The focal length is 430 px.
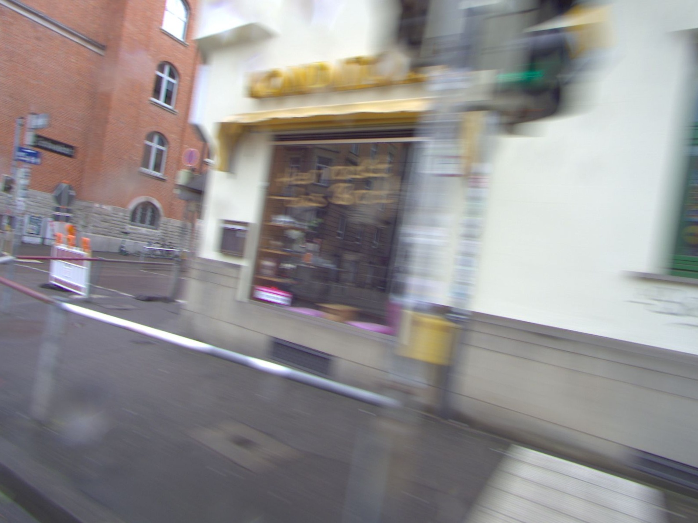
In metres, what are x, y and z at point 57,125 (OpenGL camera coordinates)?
(-16.00, 7.18, -23.43)

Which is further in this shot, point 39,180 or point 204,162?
point 204,162

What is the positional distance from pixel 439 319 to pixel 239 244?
4.53 metres

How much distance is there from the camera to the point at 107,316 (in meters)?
7.46

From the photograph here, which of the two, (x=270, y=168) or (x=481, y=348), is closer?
(x=481, y=348)

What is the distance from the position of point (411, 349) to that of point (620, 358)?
70.3 inches

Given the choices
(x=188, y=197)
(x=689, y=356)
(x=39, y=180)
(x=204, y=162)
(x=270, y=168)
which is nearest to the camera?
(x=689, y=356)

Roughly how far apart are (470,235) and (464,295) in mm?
555

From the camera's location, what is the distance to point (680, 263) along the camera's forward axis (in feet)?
12.0

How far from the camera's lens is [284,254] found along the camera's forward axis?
5.82 metres

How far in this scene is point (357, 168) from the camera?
5053 millimetres

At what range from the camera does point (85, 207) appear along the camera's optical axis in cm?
2429

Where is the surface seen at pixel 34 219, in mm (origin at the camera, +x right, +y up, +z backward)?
(-16644, 2172, -22429)

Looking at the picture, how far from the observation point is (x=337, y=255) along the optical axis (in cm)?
895

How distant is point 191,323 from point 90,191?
73.8 feet

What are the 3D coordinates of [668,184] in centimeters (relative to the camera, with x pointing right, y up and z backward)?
(259, 60, -358)

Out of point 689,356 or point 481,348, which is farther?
point 481,348

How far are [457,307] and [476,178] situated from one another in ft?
3.89

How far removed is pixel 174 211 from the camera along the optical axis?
92.2ft

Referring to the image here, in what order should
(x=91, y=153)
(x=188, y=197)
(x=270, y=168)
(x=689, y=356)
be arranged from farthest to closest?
(x=91, y=153) → (x=188, y=197) → (x=270, y=168) → (x=689, y=356)

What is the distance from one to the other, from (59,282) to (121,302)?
2266 mm

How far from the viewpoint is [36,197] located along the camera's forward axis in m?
22.8

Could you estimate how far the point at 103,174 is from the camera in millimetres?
24085
